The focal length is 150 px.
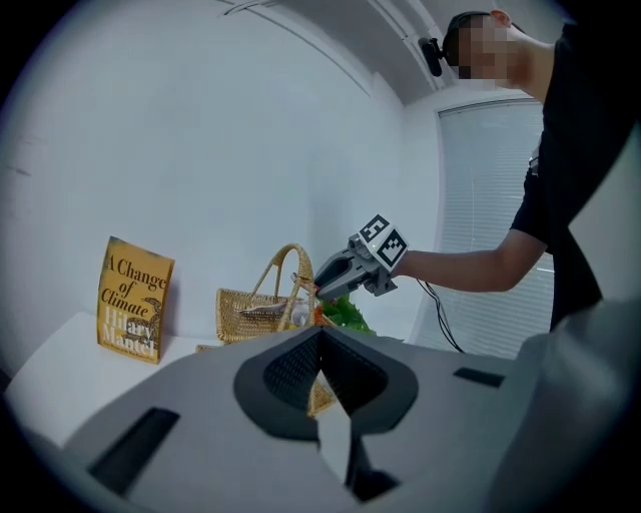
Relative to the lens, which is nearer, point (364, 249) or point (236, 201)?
point (364, 249)

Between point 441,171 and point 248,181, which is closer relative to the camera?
point 248,181

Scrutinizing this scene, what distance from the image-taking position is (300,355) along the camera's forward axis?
0.259 ft

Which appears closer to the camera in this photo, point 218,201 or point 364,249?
point 364,249

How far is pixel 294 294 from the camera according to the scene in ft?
0.62

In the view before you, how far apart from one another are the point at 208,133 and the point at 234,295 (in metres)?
0.45

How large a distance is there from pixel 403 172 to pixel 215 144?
3.379 ft

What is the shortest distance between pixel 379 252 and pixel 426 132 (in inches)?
47.72

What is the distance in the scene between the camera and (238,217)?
398 mm

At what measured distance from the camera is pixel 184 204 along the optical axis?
0.31 m

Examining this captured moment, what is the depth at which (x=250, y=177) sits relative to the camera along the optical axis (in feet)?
1.31

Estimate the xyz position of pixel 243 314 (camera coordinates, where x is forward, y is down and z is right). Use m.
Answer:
(0.256, 0.113, -0.142)

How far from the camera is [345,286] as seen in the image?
27.3 cm

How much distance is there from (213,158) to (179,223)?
0.663 feet

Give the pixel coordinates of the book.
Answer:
(133, 298)

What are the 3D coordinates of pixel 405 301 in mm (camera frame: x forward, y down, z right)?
(708, 245, 444)

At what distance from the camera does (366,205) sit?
68.9 centimetres

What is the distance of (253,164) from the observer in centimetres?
39.8
